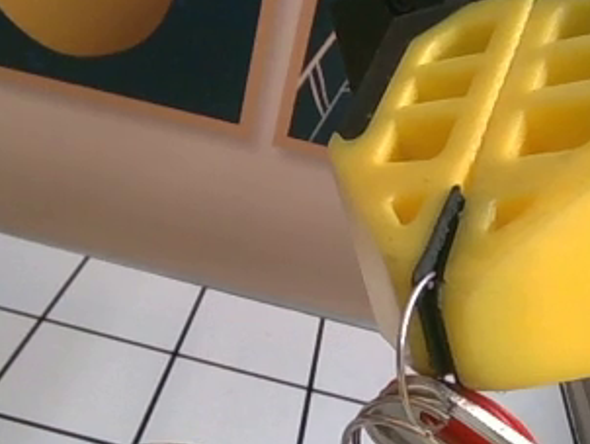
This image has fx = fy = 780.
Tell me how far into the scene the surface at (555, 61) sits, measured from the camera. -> Around 11.0 cm.
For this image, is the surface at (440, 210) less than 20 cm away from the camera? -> yes
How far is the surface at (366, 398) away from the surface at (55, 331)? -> roughly 22.8 cm
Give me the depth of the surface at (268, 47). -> It's roughly 63.3 cm from the lens.
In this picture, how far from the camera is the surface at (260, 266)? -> About 71.6 cm from the camera.
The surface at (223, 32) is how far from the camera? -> Roughly 63.2 cm from the viewpoint.
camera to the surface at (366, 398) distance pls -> About 55.6 cm from the camera.
